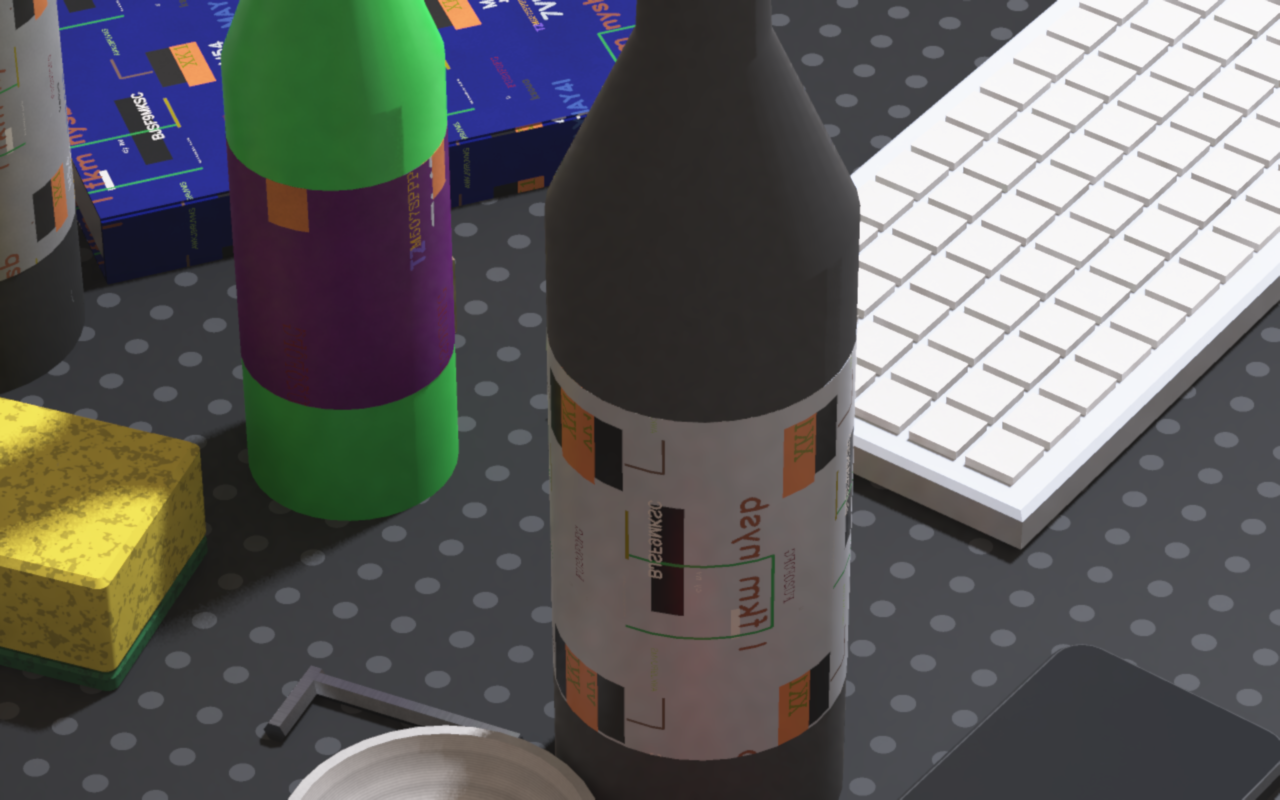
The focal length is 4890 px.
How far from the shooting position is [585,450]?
118.9cm

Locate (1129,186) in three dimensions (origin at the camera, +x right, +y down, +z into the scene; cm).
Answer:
(14.7, -6.4, 146.4)

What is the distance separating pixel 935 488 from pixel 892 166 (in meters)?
0.14

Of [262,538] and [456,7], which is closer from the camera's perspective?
[262,538]

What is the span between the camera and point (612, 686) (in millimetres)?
1230

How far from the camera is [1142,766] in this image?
1280mm

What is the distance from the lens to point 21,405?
1349mm

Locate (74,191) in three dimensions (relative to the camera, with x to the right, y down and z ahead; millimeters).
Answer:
(-172, -63, 1485)

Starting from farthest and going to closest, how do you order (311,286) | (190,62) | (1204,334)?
1. (190,62)
2. (1204,334)
3. (311,286)

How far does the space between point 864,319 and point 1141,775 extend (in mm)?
198

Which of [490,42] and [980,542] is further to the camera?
[490,42]

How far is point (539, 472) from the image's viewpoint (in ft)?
4.55

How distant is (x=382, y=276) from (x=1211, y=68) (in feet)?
1.05

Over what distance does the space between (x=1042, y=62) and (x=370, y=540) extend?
288 millimetres

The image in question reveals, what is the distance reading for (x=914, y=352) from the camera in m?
1.40

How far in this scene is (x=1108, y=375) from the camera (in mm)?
1397

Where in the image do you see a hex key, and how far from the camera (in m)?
(362, 702), 1.306 m

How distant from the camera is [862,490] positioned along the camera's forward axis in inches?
54.35
